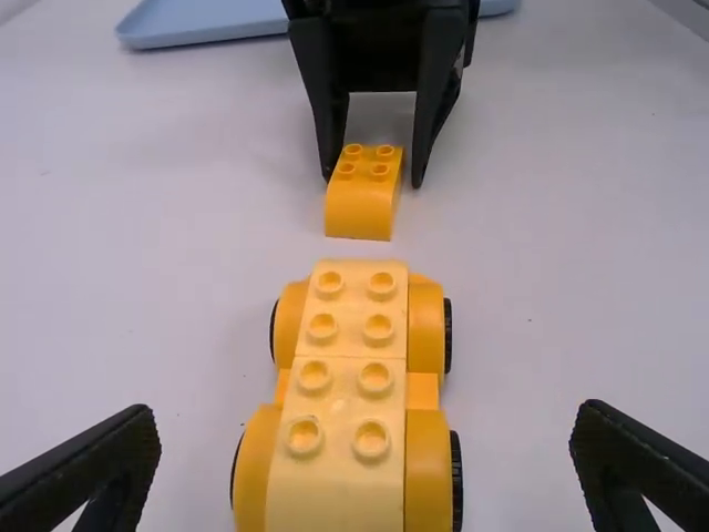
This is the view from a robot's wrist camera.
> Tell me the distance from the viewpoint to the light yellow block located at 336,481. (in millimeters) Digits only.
100
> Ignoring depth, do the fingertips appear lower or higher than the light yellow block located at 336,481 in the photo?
higher
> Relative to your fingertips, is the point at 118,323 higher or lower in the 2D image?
higher
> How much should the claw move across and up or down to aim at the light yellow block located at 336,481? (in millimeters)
7 to the left; 15 down
